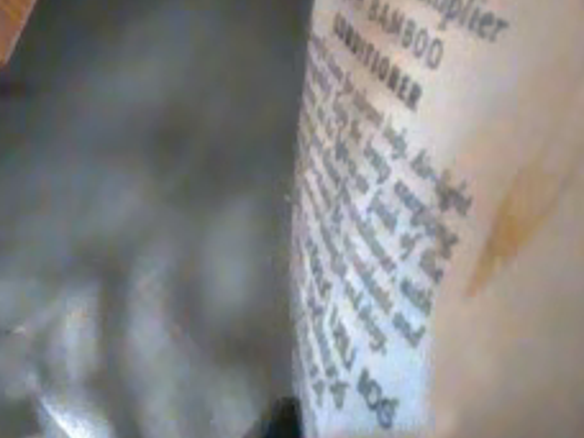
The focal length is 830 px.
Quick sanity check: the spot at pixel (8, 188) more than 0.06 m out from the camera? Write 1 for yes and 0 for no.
1
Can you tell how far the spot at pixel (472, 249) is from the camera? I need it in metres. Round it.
0.06
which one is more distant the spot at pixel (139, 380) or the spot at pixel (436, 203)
spot at pixel (139, 380)
